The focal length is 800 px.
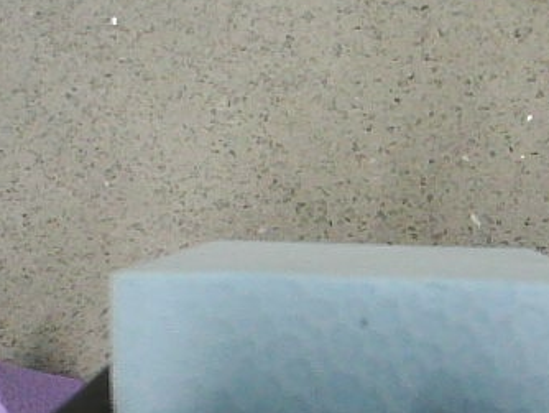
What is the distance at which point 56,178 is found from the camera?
14.08 inches

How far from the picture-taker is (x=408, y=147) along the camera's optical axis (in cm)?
30.2

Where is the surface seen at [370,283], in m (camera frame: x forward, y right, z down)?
(0.088, 0.010, 0.008)

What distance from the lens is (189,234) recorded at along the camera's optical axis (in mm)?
324

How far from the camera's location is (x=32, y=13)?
397 mm

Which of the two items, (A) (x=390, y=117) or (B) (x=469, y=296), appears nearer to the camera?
(B) (x=469, y=296)

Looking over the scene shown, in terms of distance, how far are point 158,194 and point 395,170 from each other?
0.325ft

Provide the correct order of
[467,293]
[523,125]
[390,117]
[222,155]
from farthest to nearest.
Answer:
1. [222,155]
2. [390,117]
3. [523,125]
4. [467,293]

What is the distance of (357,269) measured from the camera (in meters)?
0.095

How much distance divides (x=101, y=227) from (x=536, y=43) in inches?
7.41

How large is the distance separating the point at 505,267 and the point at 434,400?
2.2cm

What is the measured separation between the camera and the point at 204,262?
3.98 inches

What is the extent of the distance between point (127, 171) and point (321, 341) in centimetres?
26.7

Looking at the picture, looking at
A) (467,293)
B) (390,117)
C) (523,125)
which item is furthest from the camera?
(390,117)

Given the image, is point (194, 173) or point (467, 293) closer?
point (467, 293)

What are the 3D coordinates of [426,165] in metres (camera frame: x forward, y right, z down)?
(0.297, 0.057, -0.015)

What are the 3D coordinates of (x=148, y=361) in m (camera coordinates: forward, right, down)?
(0.092, -0.014, 0.017)

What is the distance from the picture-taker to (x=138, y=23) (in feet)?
1.218

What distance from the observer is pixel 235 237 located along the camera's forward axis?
316mm

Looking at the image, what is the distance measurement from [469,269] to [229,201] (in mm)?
229

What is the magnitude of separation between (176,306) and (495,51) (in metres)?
0.242

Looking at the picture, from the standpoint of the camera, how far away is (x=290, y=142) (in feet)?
1.056

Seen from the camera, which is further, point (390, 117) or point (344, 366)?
point (390, 117)
